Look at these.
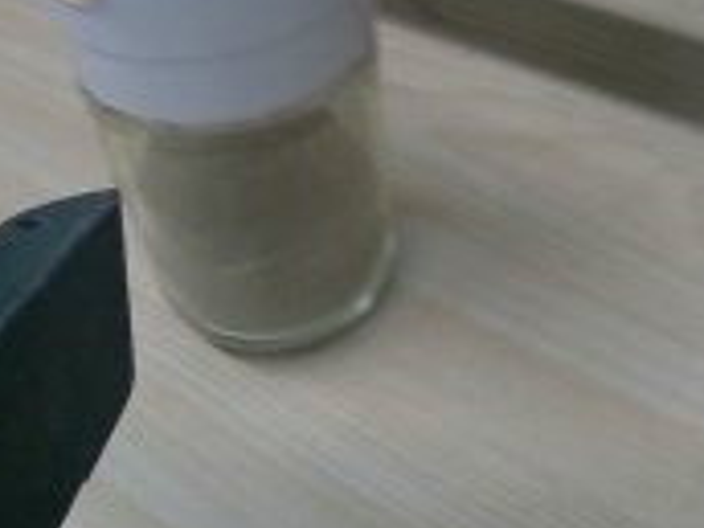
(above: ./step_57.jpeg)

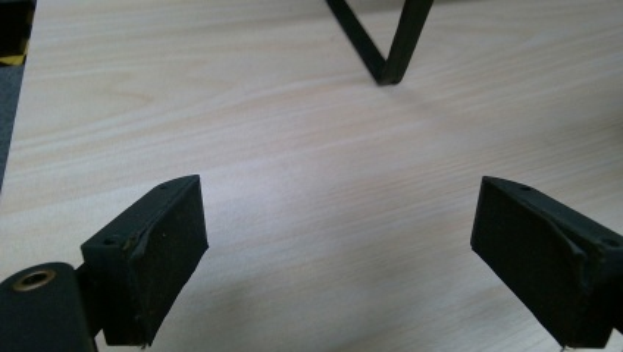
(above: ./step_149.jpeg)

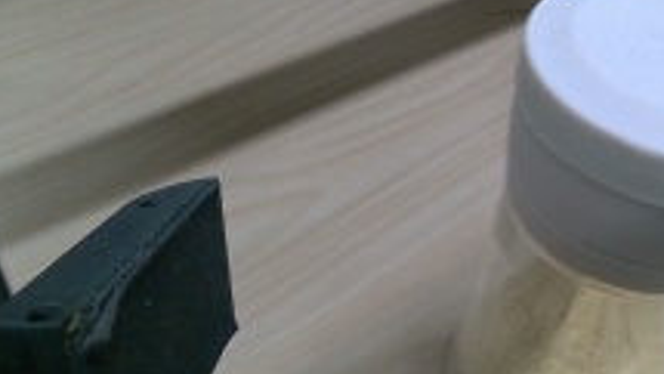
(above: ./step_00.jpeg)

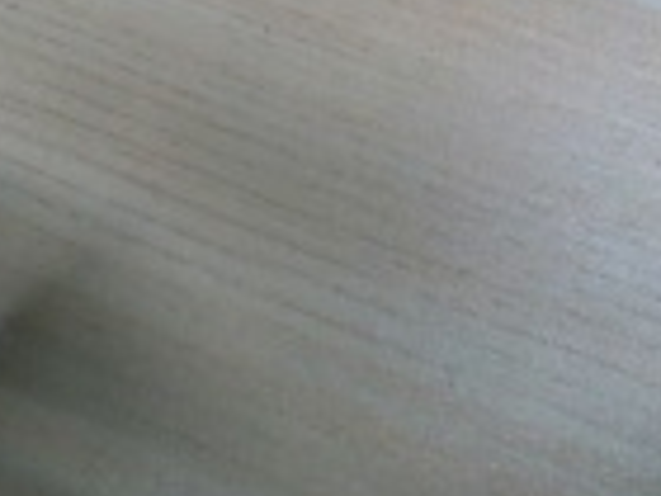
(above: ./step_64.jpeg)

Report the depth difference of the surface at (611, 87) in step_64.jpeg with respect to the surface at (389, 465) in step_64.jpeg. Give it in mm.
20

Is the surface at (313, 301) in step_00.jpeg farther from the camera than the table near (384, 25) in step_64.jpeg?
Yes

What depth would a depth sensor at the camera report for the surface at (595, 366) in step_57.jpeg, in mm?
213

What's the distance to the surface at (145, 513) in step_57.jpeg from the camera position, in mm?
200

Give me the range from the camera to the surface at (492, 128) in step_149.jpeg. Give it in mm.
186

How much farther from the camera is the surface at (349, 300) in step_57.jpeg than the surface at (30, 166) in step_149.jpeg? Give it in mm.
68

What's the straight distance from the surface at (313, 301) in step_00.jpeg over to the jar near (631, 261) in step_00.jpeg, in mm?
134

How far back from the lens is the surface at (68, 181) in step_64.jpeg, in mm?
145

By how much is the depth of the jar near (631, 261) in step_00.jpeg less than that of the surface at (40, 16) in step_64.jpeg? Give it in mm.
36

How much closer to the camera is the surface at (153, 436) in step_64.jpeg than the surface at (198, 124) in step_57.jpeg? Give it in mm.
33

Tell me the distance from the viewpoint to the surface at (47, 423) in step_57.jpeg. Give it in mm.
80

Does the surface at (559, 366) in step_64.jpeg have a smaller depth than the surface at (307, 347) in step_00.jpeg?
Yes

